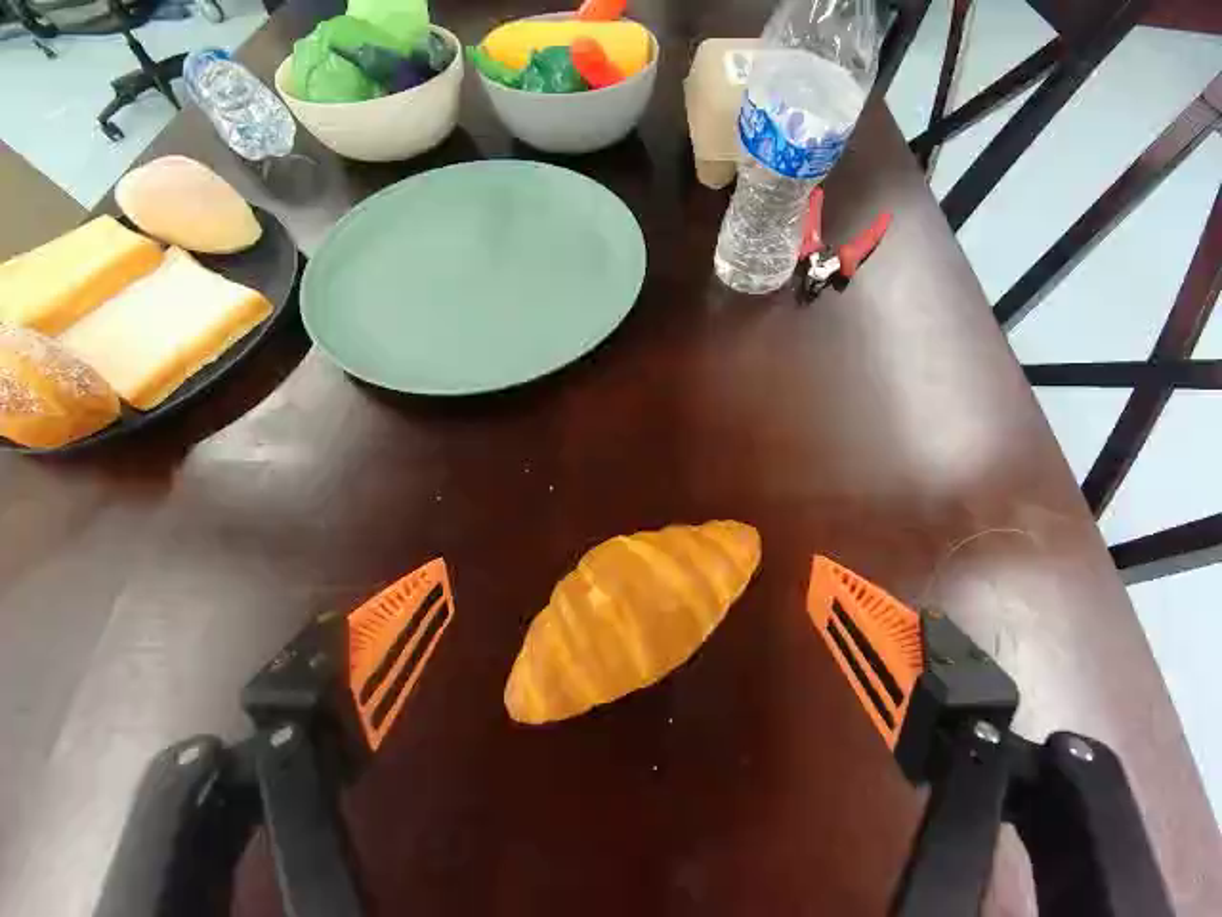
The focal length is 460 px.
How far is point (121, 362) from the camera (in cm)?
29.0
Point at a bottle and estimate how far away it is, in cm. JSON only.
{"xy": [816, 58], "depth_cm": 22.0}
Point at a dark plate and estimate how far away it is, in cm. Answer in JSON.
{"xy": [264, 266], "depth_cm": 35.1}
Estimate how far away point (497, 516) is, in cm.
26.2
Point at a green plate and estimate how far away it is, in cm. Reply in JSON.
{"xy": [478, 276], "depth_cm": 34.5}
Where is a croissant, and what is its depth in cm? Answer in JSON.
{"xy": [646, 597], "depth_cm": 19.8}
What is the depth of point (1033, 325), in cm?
126.9
